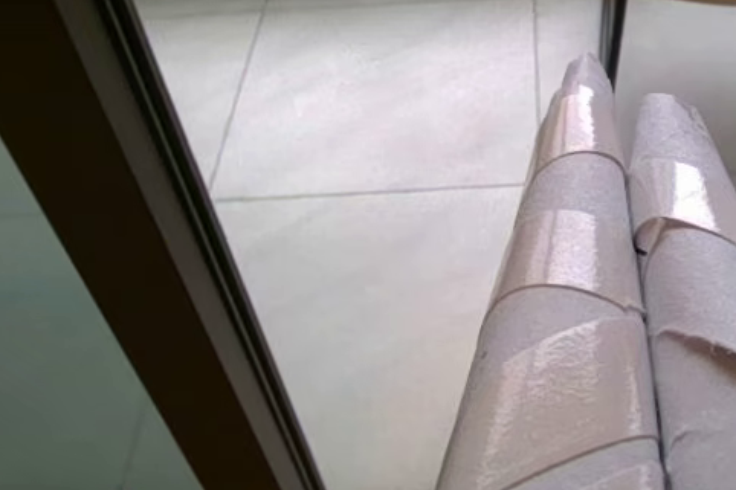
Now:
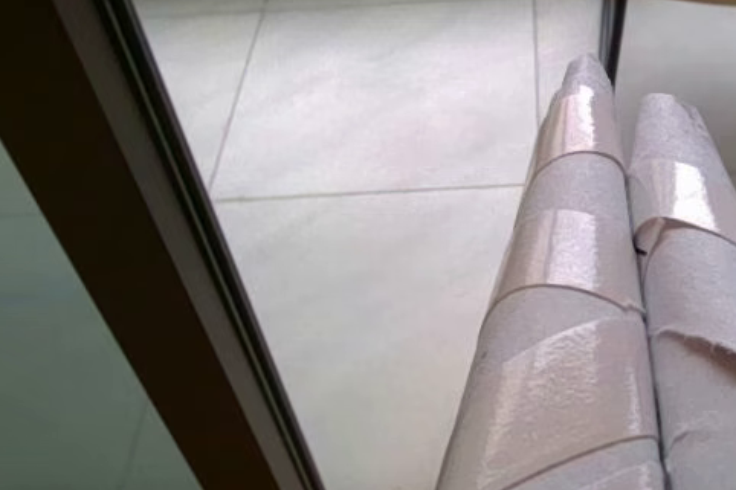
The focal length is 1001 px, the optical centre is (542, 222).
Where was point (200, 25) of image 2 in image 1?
[201, 25]
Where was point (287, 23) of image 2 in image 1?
[287, 23]
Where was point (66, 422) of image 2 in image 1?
[67, 421]
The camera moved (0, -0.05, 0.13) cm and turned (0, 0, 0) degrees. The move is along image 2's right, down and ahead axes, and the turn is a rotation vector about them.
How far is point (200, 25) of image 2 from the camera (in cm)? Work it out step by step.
In image 1: (201, 25)
Lens distortion: small
Corrected for the turn = (201, 25) rotated by (0, 0, 0) degrees = (201, 25)
Disparity in x = 201 - 200 = 1 px, too small to triangulate
Estimated depth ~ 209.2 cm
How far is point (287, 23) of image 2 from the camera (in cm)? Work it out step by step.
In image 1: (287, 23)
Lens distortion: small
Corrected for the turn = (287, 23) rotated by (0, 0, 0) degrees = (287, 23)
Disparity in x = 287 - 287 = 0 px, too small to triangulate
Estimated depth ~ 209.7 cm
